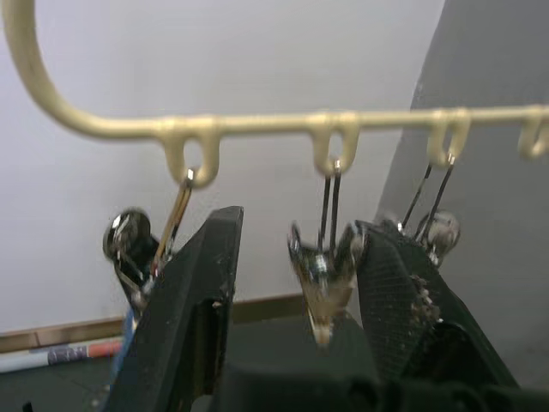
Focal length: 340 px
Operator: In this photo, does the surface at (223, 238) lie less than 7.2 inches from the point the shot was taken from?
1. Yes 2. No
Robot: 1
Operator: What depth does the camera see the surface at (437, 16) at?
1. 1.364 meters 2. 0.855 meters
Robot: 2
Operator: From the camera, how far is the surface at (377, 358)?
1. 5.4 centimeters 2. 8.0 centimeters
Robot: 2
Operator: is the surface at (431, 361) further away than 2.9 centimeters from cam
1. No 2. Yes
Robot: 2
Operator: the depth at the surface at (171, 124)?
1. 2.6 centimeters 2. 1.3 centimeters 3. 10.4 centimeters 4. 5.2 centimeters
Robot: 3
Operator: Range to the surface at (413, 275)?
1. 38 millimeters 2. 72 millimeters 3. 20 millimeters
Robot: 2
